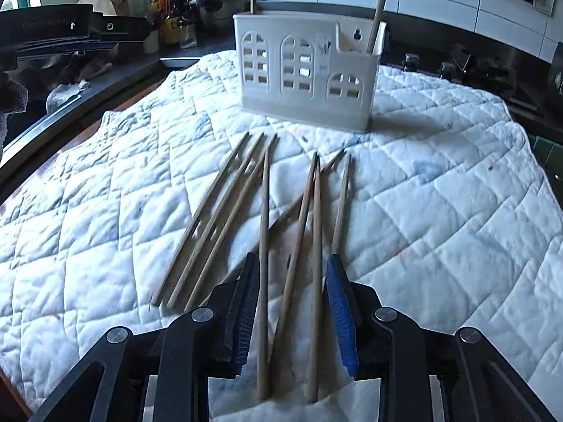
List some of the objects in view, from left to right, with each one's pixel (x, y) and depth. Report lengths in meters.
1. wooden chopstick: [218, 243], 0.220 m
2. wooden chopstick: [262, 387], 0.139 m
3. wooden chopstick: [280, 222], 0.242 m
4. wooden chopstick: [291, 272], 0.201 m
5. wooden chopstick: [311, 385], 0.143 m
6. white plastic utensil holder: [314, 69], 0.321 m
7. wooden chopstick: [336, 244], 0.223 m
8. black gas stove: [459, 65], 0.728 m

